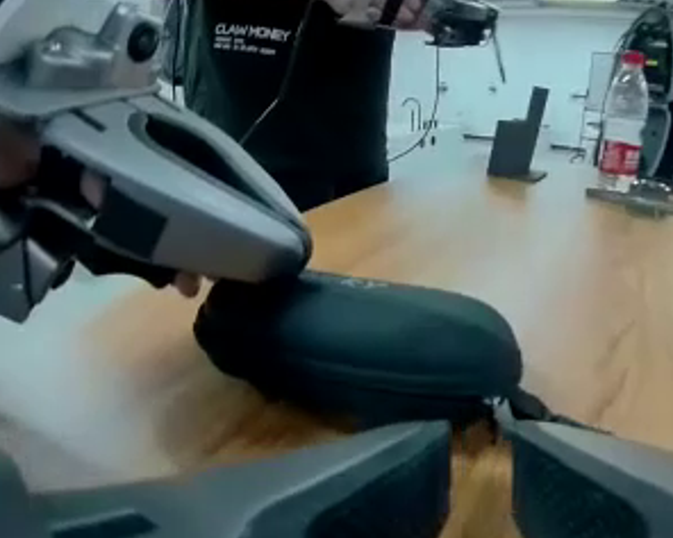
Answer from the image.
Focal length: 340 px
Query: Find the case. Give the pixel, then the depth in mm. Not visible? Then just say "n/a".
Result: (362, 339), 134 millimeters
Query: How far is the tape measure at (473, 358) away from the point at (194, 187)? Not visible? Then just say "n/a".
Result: n/a
